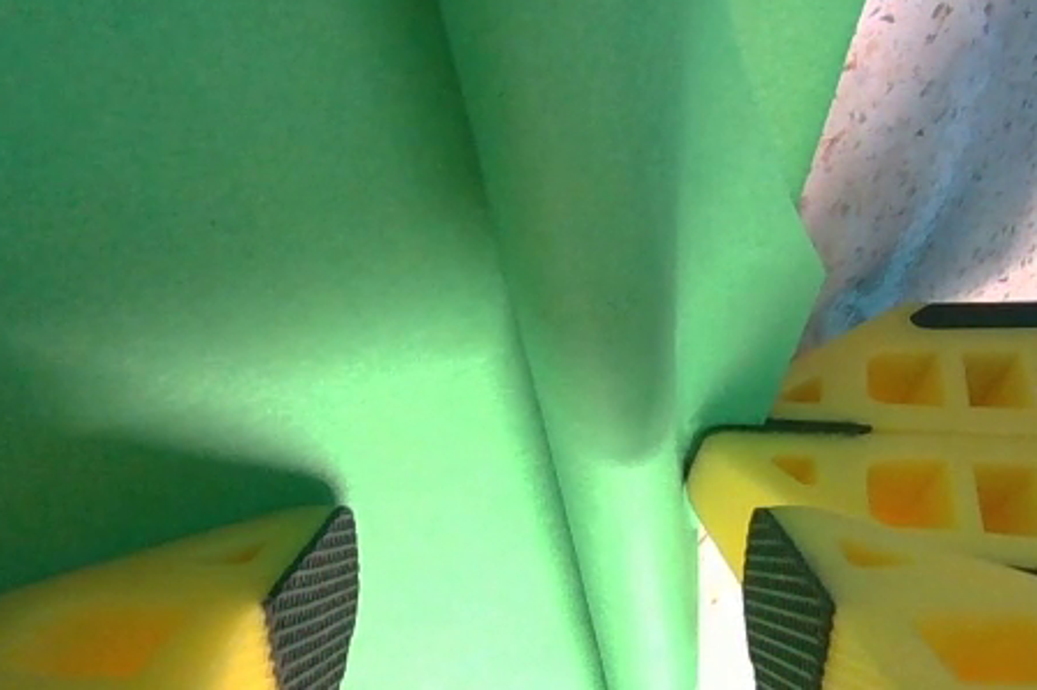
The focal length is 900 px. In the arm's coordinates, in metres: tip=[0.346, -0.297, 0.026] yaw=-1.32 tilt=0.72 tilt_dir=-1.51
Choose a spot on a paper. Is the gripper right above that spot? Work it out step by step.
Paper: at (257, 81)
Going straight down, the gripper lands at: (466, 467)
Error right in the picture ≈ -0.014 m
Error up in the picture ≈ 0.052 m
Picture right, in the arm's axes = (cos(yaw), sin(yaw)) = (cos(-1.32), sin(-1.32)) = (0.248, -0.969)
Picture up, in the arm's axes = (-sin(yaw), cos(yaw)) = (0.969, 0.248)
Move = error right · picture right + error up · picture up = -0.014 · (0.248, -0.969) + 0.052 · (0.969, 0.248) = (0.047, 0.026) m
Target = tip + move = (0.346, -0.297) + (0.047, 0.026) = (0.393, -0.271) m
Distance to move = √(0.047² + 0.026²) = 0.054 m
Lined up (within 0.02 m)? 0.054 ≥ 0.02, so no
